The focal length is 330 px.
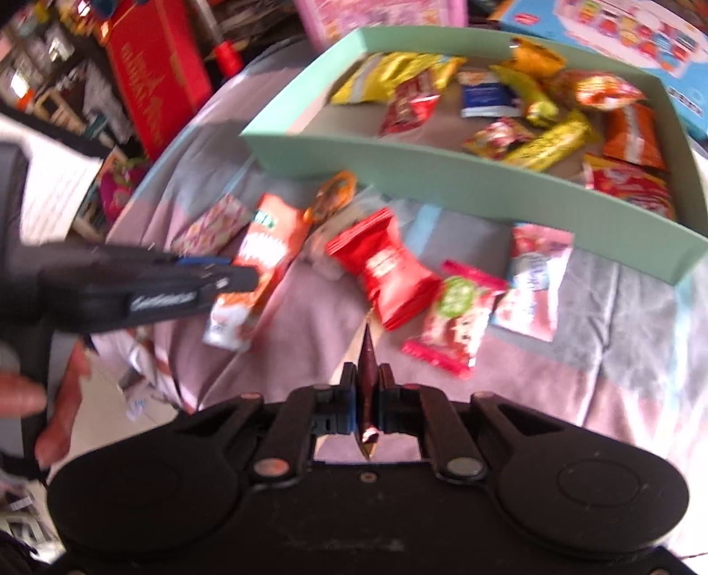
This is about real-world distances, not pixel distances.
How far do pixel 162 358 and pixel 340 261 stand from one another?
17.0 cm

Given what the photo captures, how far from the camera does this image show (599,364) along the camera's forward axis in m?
0.162

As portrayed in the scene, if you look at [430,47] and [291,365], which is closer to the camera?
[291,365]

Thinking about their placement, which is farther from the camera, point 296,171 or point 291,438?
point 296,171

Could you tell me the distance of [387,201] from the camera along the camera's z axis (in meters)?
0.251

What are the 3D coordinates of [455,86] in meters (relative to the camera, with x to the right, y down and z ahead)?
(0.097, -0.225, 0.298)

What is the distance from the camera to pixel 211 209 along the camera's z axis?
29.3 cm

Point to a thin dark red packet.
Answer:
(367,354)

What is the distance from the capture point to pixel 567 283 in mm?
189

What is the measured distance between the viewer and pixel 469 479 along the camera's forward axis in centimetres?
5.2

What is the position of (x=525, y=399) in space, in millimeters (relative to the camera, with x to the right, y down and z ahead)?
(91, 61, 166)

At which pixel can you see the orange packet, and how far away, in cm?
(266, 252), 22.2 cm

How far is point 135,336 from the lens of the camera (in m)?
0.253

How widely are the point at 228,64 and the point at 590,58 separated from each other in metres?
0.622

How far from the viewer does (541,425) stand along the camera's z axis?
6.8 cm

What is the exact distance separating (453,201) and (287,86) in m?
0.208

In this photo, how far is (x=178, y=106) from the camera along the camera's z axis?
2.005ft

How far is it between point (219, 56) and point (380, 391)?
0.694 meters

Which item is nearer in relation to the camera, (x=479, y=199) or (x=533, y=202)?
(x=533, y=202)
